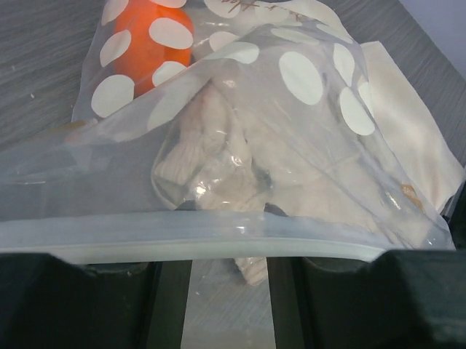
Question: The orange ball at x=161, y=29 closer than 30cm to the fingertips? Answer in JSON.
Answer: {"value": true}

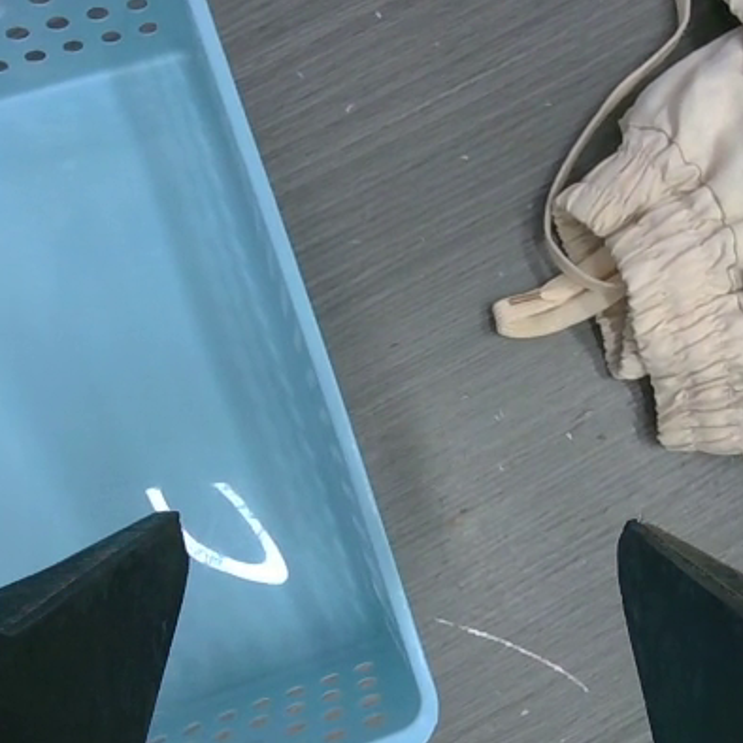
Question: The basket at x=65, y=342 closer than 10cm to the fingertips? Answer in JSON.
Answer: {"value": false}

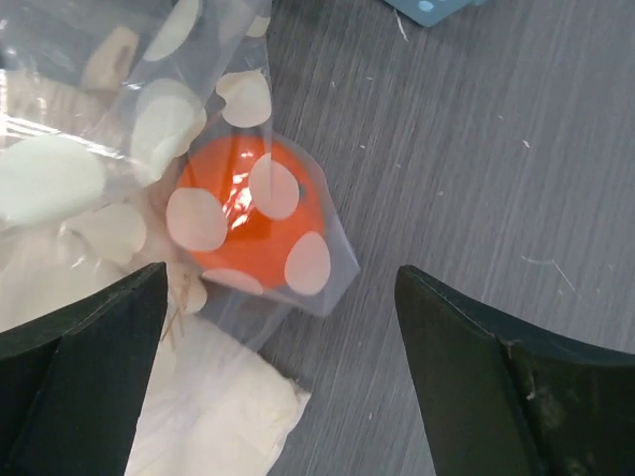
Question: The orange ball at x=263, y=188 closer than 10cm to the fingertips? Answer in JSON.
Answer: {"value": true}

